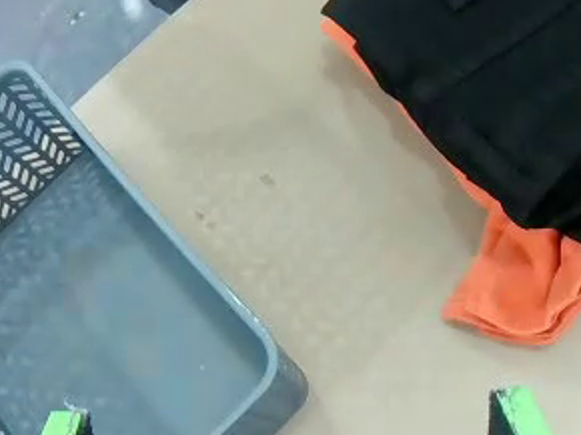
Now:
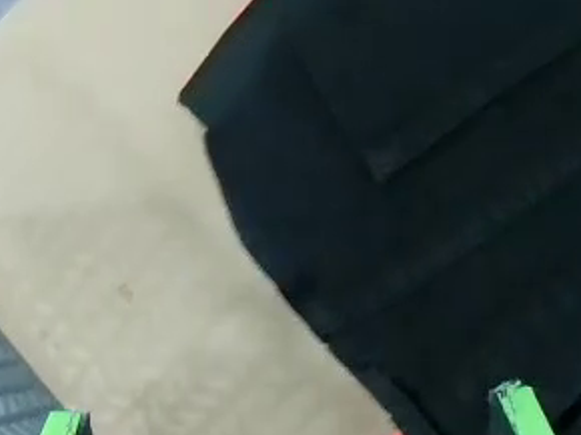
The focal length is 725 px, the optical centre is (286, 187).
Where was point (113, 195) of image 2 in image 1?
[259, 116]
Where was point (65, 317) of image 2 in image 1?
[217, 203]
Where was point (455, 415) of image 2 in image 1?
[516, 151]
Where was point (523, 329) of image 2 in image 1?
[553, 92]
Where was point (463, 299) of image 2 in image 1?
[512, 74]
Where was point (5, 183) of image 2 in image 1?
[173, 115]
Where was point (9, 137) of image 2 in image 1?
[178, 84]
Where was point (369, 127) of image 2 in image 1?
out of view
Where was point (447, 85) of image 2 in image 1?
out of view
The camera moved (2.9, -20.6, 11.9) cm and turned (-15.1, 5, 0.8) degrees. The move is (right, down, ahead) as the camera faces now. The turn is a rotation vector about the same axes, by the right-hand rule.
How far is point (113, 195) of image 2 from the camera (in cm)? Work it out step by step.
In image 1: (259, 116)
Lens distortion: small
Without the rotation = (259, 116) rotated by (15.1, -5, -0.8) degrees = (189, -87)
Shift in y = -87 − 195 = -282 px
Pixels from centre = -87 − 187 = -274 px
Depth = (focal length × move down − pixels from centre × move ahead) / shift = (725 × (-20.6) − (-274) × 11.9) / (-282) = (-14935 − (-3260.6)) / (-282) = -11674.4 / (-282) = 41.4 cm
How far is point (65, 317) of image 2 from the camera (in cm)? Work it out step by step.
In image 1: (217, 203)
Lens distortion: too large to triangulate
Depth ≈ 40.6 cm
